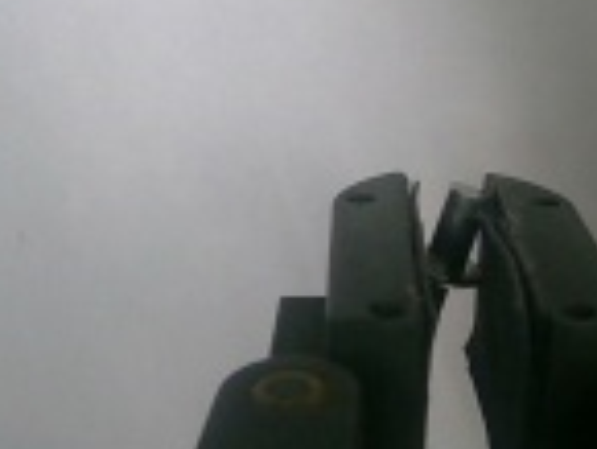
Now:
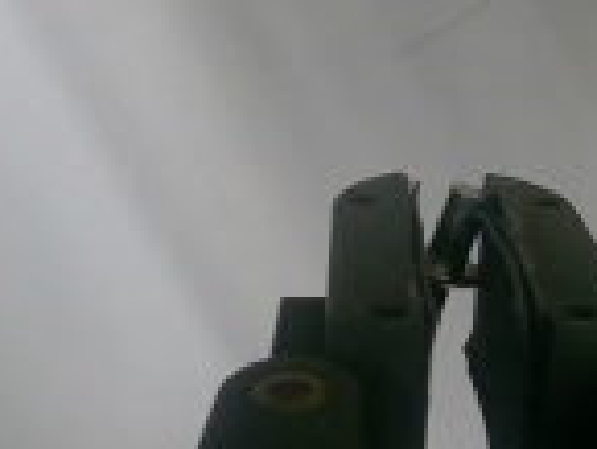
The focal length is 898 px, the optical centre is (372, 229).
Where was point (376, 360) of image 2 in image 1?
on the gripper
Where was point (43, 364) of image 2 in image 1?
out of view
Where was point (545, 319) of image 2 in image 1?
on the gripper
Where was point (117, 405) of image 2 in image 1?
out of view
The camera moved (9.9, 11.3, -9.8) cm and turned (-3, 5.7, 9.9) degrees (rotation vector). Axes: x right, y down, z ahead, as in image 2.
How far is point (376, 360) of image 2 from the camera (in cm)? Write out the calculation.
In image 1: it moves with the camera, so can't triangulate
Depth ≈ 8.0 cm
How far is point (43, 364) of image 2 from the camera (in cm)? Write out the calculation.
In image 1: out of view, so can't triangulate
Depth ≈ 26.5 cm
